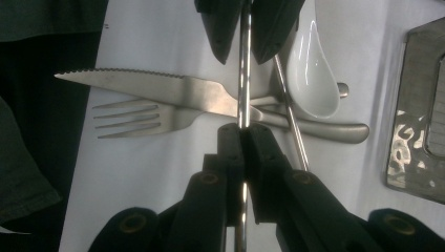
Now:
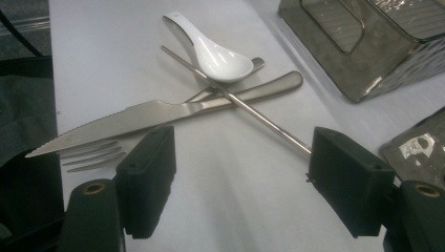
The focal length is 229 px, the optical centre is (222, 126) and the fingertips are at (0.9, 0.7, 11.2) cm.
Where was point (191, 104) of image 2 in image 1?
[250, 107]
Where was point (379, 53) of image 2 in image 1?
out of view
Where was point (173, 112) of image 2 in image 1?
[227, 107]
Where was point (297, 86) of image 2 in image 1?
[355, 142]
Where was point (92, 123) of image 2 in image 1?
[141, 73]
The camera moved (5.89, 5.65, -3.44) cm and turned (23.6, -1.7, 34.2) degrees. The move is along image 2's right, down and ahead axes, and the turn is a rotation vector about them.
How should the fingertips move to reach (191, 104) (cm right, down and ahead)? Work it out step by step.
Same point in image 1: (250, 107)
Lens distortion: small
Corrected for the turn = (250, 107) rotated by (-23.6, 1.7, -34.2) degrees = (270, 183)
Disparity in x = 270 - 191 = 79 px
Pixels from centre = 270 - 222 = 48 px
Depth = (focal length × move right - pixels from centre × move ahead) / disparity = (229 × 5.89 - 48 × (-3.44)) / 79 = (1348.81 - (-165.12)) / 79 = 1513.93 / 79 = 19.2 cm
Right of the camera = (x - centre x) × depth / focal length = (191 - 222) × 19.2 / 229 = -2.6 cm
Down from the camera = (y - centre y) × depth / focal length = (104 - 126) × 19.2 / 229 = -1.8 cm
From the fingertips = (right, down, depth) - fingertips = (-2.6, -1.8, 19.2) - (0.9, 0.7, 11.2) = (-3.5, -2.5, 8.0) cm
Between the fingers? no
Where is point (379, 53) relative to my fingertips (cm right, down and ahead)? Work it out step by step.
Same point in image 1: out of view, so can't triangulate
Estimated depth ≈ 17.4 cm
Right of the camera ≈ 12.1 cm
Down from the camera ≈ -5.6 cm
From the fingertips = (right, down, depth) - fingertips = (12.1, -5.6, 17.4) - (0.9, 0.7, 11.2) = (11.2, -6.3, 6.2) cm
Between the fingers? no
